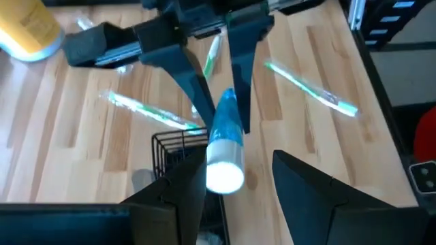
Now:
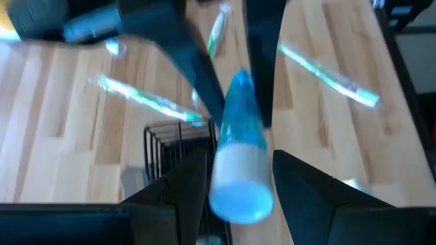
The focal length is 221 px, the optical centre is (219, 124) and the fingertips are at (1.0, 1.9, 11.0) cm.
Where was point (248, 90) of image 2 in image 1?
[233, 102]
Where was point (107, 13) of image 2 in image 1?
[134, 48]
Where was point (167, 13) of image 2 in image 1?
[175, 48]
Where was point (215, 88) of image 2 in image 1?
[209, 103]
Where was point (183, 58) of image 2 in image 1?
[184, 79]
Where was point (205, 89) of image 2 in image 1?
[201, 104]
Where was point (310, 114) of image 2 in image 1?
[297, 124]
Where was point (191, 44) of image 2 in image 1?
[191, 69]
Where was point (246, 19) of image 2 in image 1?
[229, 51]
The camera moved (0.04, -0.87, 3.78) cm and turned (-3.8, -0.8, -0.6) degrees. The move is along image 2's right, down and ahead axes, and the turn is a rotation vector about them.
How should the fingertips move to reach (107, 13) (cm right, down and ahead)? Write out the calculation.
Same point in image 1: (134, 48)
Lens distortion: small
Corrected for the turn = (134, 48) rotated by (3.8, 0.8, 0.6) degrees = (136, 31)
Parallax in x = 136 - 107 = 29 px
Pixels from centre = 136 - 219 = -83 px
Depth = (focal length * move right - pixels from centre * move ahead) / parallax = (221 * 0.04 - (-83) * 3.78) / 29 = (8.84 - (-313.74)) / 29 = 322.58 / 29 = 11.1 cm
Right of the camera = (x - centre x) * depth / focal length = (107 - 219) * 11.1 / 221 = -5.6 cm
Down from the camera = (y - centre y) * depth / focal length = (13 - 124) * 11.1 / 221 = -5.6 cm
From the fingertips = (right, down, depth) - fingertips = (-5.6, -5.6, 11.1) - (1.0, 1.9, 11.0) = (-6.6, -7.5, 0.1) cm
Is that point where the fingertips would close? no
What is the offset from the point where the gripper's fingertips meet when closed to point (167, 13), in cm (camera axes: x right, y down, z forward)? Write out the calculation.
Same point in image 1: (175, 48)
Lens distortion: small
Corrected for the turn = (175, 48) rotated by (3.8, 0.8, 0.6) degrees = (178, 31)
Parallax in y = 31 - 13 = 18 px
Pixels from centre = 31 - 124 = -93 px
Depth = (focal length * move down - pixels from centre * move ahead) / parallax = (221 * (-0.87) - (-93) * 3.78) / 18 = (-192.27 - (-351.54)) / 18 = 159.27 / 18 = 8.8 cm
Right of the camera = (x - centre x) * depth / focal length = (167 - 219) * 8.8 / 221 = -2.1 cm
Down from the camera = (y - centre y) * depth / focal length = (13 - 124) * 8.8 / 221 = -4.4 cm
From the fingertips = (right, down, depth) - fingertips = (-2.1, -4.4, 8.8) - (1.0, 1.9, 11.0) = (-3.1, -6.3, -2.2) cm
Is that point where the fingertips would close? no
